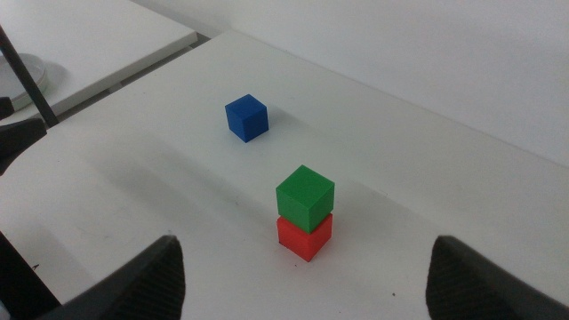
the point at (372, 156) distance from viewpoint ... 0.632 meters
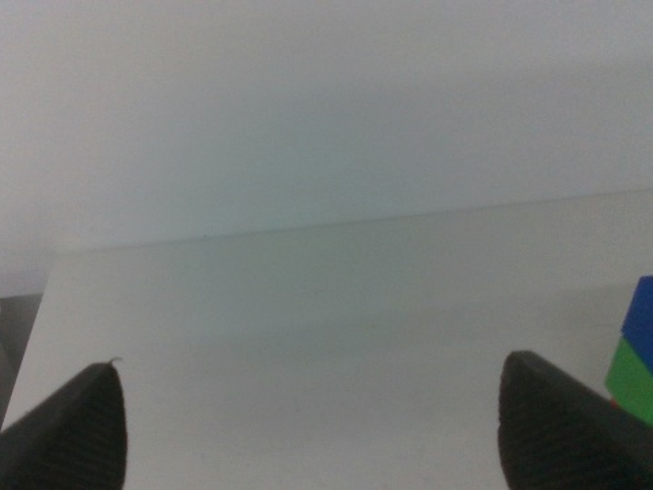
the point at (476, 109) distance from viewpoint ... 0.671 meters
